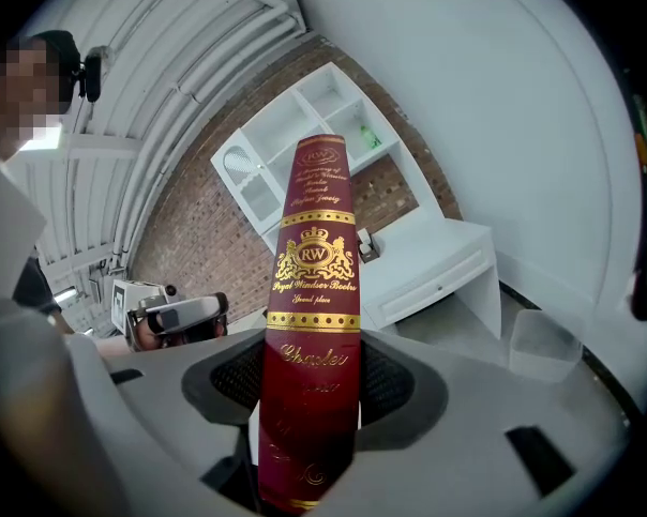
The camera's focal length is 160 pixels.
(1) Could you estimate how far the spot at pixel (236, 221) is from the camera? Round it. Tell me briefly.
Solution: About 132 centimetres.
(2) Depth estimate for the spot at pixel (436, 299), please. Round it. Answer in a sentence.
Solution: The depth is 60 centimetres.
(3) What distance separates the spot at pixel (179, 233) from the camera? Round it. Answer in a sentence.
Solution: I'd say 146 centimetres.
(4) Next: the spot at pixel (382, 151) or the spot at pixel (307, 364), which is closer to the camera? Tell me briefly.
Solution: The spot at pixel (307, 364), it seems.
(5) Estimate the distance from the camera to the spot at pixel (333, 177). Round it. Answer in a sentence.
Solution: It's 11 centimetres away.
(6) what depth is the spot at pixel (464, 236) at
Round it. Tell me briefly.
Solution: Roughly 58 centimetres from the viewpoint.
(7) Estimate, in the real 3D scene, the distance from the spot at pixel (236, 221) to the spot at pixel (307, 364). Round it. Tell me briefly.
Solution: 153 centimetres
